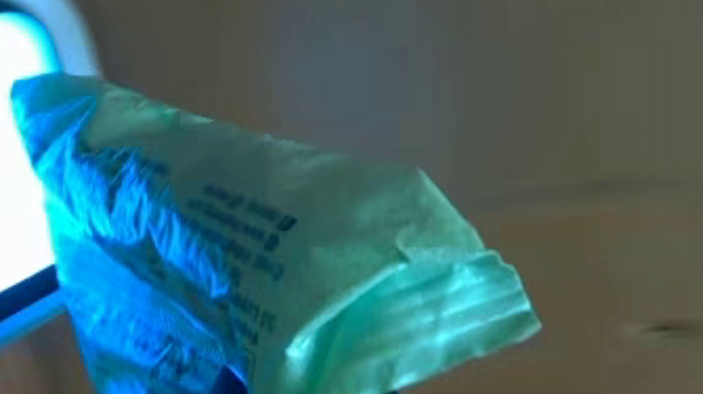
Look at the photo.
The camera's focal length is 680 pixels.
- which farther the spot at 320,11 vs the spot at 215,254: the spot at 320,11
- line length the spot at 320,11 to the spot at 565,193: 90 mm
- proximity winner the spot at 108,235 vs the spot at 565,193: the spot at 108,235
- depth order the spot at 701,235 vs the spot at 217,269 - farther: the spot at 701,235
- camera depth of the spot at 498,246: 211 mm
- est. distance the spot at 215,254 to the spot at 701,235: 156 mm
